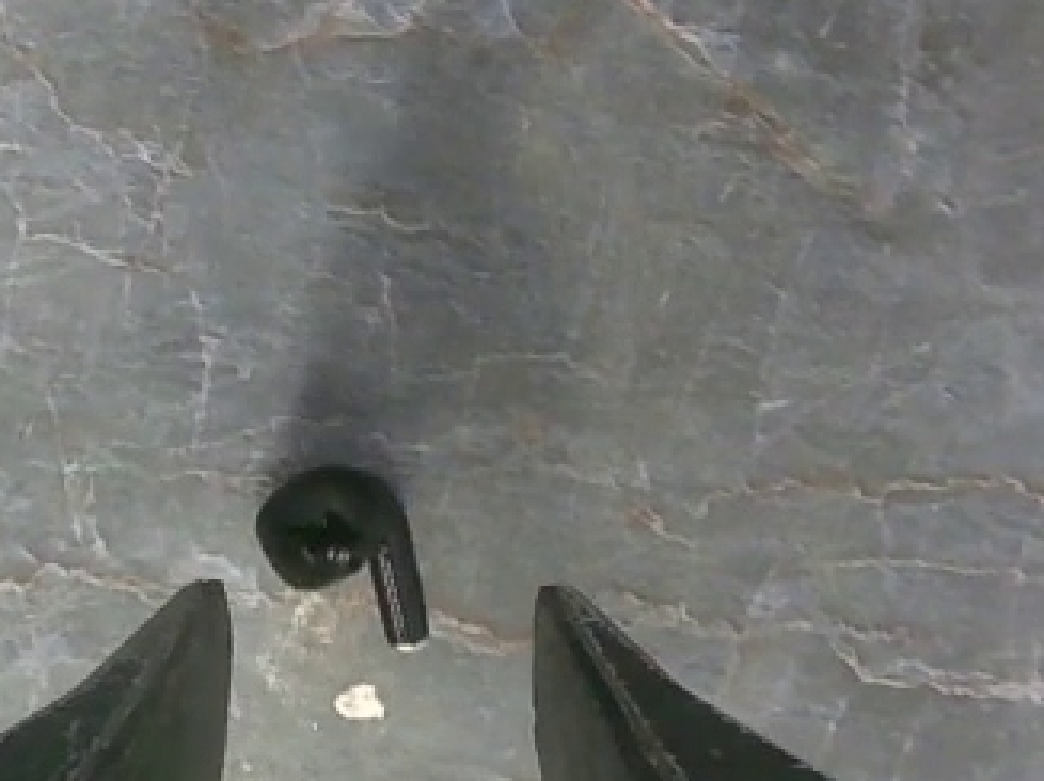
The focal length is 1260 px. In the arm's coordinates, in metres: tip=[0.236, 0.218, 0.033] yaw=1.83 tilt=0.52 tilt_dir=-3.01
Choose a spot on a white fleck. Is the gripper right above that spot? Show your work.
White fleck: at (357, 702)
Going straight down, the gripper lands at: (373, 555)
Error right in the picture ≈ -0.002 m
Error up in the picture ≈ -0.027 m
Picture right, in the arm's axes = (cos(yaw), sin(yaw)) = (cos(1.83), sin(1.83)) = (-0.256, 0.967)
Picture up, in the arm's axes = (-sin(yaw), cos(yaw)) = (-0.967, -0.256)
Move = error right × picture right + error up × picture up = -0.002 × (-0.256, 0.967) + (-0.027) × (-0.967, -0.256) = (0.027, 0.005) m
Target = tip + move = (0.236, 0.218) + (0.027, 0.005) = (0.263, 0.223) m
Length of the move = √(0.027² + 0.005²) = 0.027 m
Lined up (within 0.02 m)? 0.027 ≥ 0.02, so no
